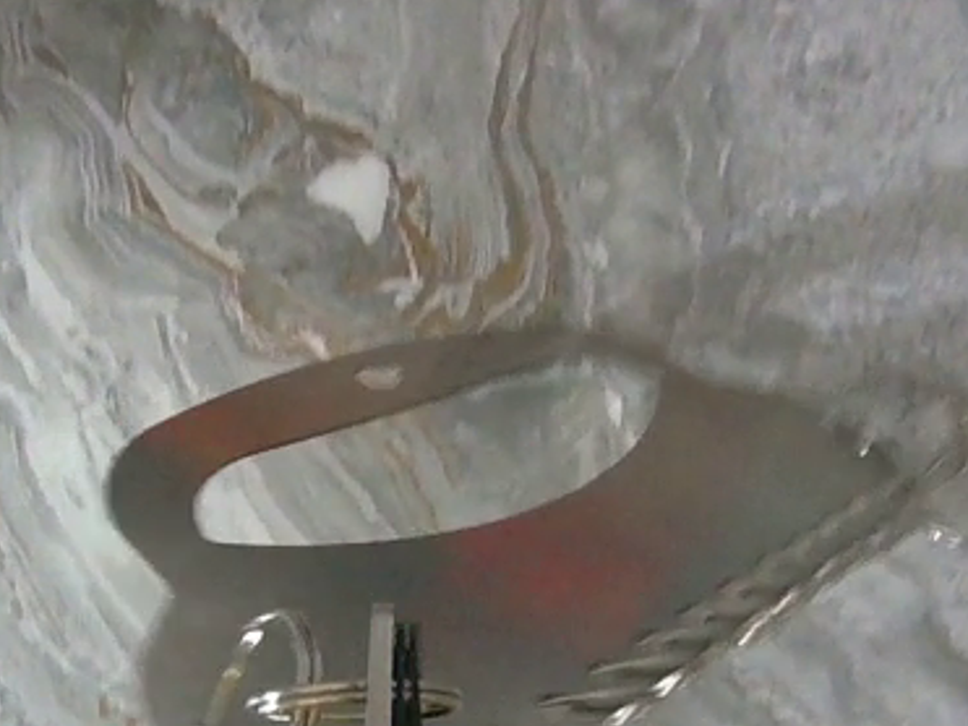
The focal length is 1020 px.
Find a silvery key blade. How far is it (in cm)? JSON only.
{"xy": [572, 609], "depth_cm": 20.1}
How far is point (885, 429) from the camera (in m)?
0.197
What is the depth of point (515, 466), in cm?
21.2
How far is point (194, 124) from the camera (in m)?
0.248
